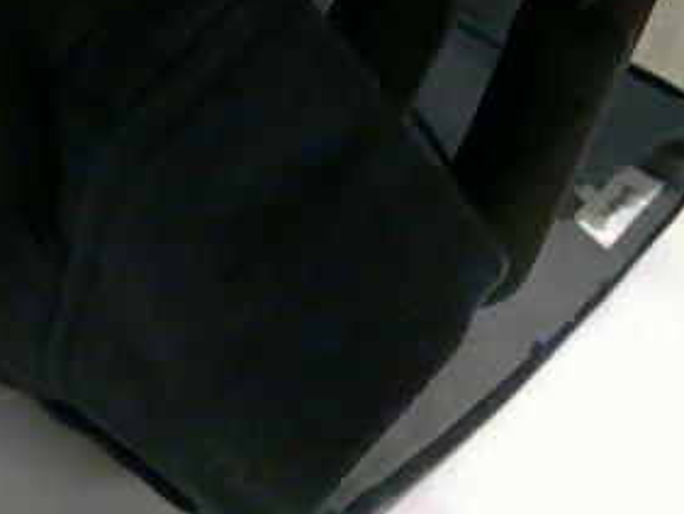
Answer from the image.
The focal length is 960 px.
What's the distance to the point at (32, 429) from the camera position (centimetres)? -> 14.8cm
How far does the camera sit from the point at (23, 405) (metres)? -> 0.150m
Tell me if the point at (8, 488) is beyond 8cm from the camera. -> yes
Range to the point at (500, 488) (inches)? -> 8.4in
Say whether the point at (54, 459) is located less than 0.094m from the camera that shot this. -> no
